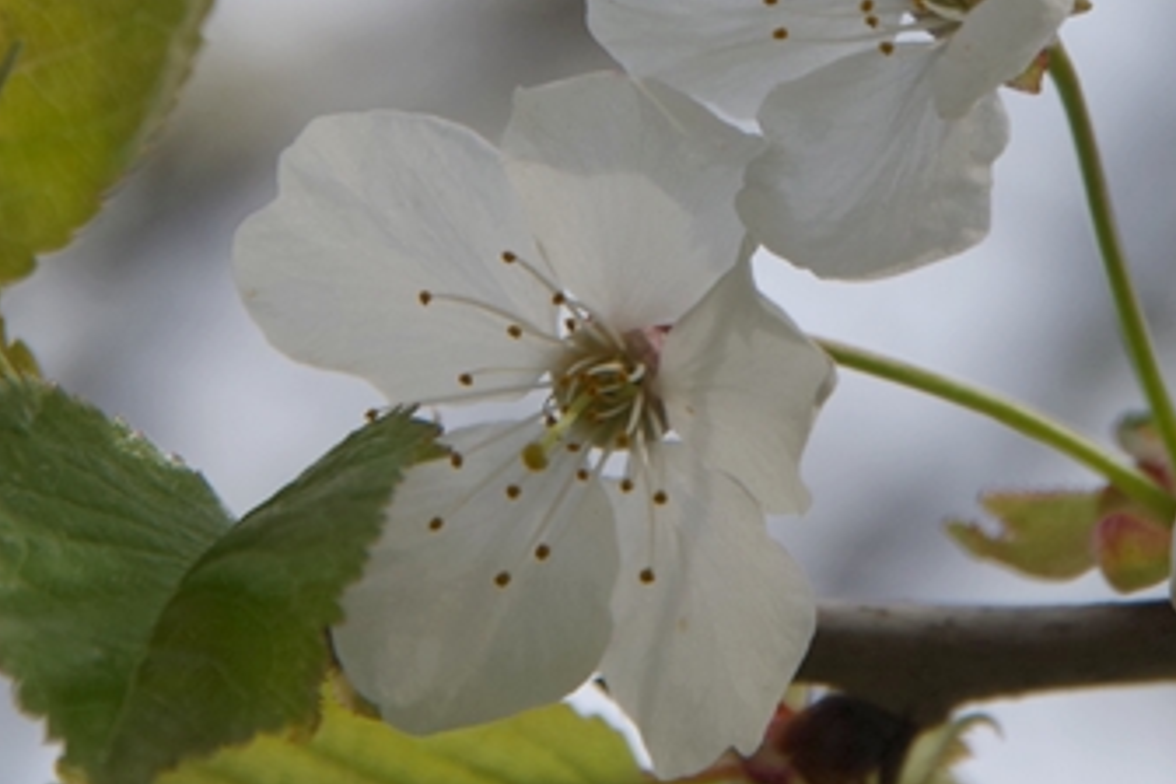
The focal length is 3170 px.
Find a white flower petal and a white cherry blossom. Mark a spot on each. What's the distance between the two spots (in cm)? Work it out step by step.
White flower petal: pixel (397, 253), depth ≈ 13.5 cm
White cherry blossom: pixel (593, 432), depth ≈ 13.9 cm
Gap across the image ≈ 1.1 cm
Depth gap = 13.9 - 13.5 = 0.4 cm
Distance = √(gap across the image² + depth gap²) = √(1.1² + 0.4²) = 1.2 cm
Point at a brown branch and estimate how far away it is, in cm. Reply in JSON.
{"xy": [1058, 642], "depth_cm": 13.6}
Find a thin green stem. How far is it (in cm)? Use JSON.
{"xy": [1118, 264], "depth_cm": 13.8}
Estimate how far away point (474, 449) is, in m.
0.135
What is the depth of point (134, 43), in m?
0.135
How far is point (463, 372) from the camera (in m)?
0.139
